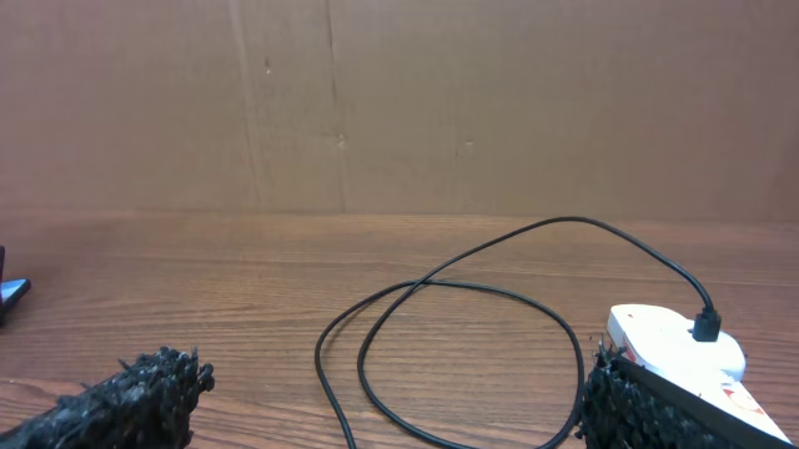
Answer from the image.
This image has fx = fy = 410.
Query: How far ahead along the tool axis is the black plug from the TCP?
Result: about 15.2 centimeters
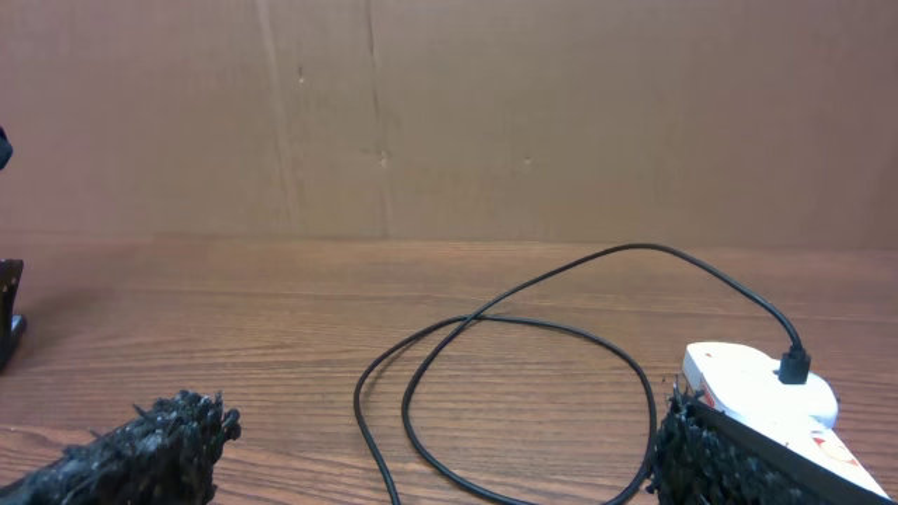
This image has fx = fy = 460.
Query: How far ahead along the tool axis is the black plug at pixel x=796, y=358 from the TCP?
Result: about 15.2 centimeters
